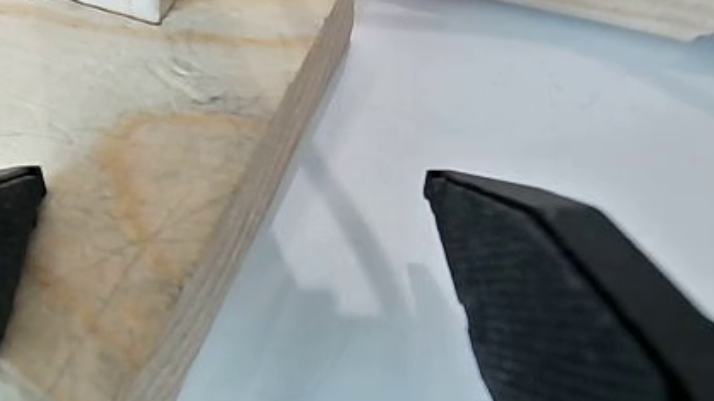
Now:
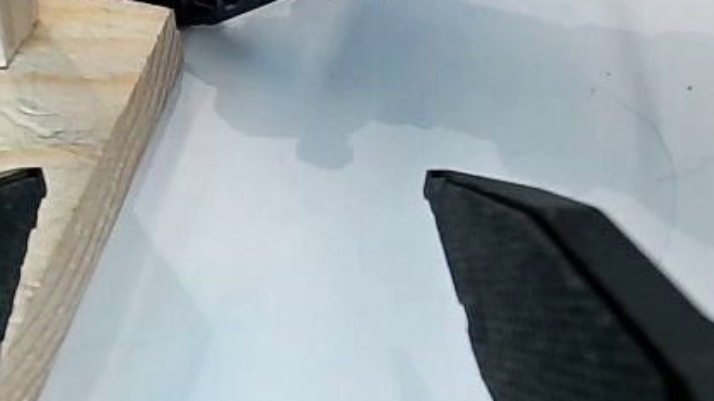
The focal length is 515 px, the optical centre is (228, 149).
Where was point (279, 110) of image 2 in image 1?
[476, 100]
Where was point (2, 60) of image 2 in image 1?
[156, 15]
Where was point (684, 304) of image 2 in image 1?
on the gripper
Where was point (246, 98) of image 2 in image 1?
[432, 83]
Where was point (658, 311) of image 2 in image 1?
on the gripper
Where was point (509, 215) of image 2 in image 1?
on the gripper
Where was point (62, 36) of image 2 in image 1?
out of view
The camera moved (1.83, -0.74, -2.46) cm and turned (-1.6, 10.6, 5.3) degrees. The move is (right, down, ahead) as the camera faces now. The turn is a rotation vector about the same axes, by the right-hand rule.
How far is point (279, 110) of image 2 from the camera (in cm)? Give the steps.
In image 1: (476, 100)
Lens distortion: small
With the camera's turn undone = (476, 100) rotated by (1.6, -10.6, -5.3) degrees = (362, 72)
Shift in x = 362 - 279 = 83 px
Pixels from centre = 362 - 228 = 134 px
Depth = (focal length * move right - pixels from centre * move ahead) / shift = (515 * 1.83 - 134 * (-2.46)) / 83 = (942.45 - (-329.64)) / 83 = 1272.09 / 83 = 15.3 cm
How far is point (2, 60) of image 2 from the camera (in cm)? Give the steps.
In image 1: (156, 15)
Lens distortion: small
With the camera's turn undone = (156, 15) rotated by (1.6, -10.6, -5.3) degrees = (41, 5)
Shift in y = 5 - 60 = -55 px
Pixels from centre = 5 - 149 = -144 px
Depth = (focal length * move down - pixels from centre * move ahead) / shift = (515 * (-0.74) - (-144) * (-2.46)) / (-55) = (-381.1 - 354.24) / (-55) = -735.34 / (-55) = 13.4 cm
